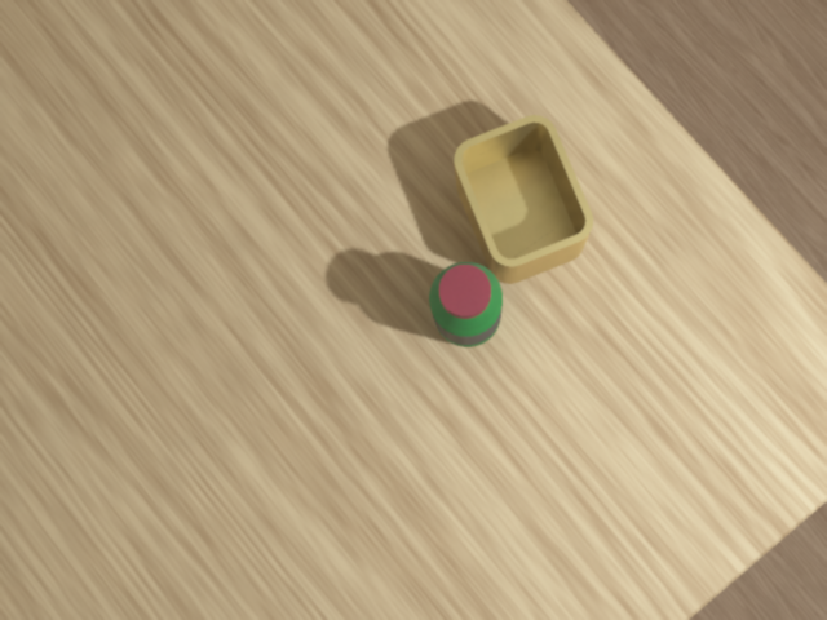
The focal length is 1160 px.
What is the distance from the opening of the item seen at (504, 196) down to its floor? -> ~5.9 centimeters
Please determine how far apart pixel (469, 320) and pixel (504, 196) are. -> ~12.3 centimeters
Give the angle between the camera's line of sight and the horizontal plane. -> ~81°
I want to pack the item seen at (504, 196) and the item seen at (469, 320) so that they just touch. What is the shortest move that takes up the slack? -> ~0.8 centimeters
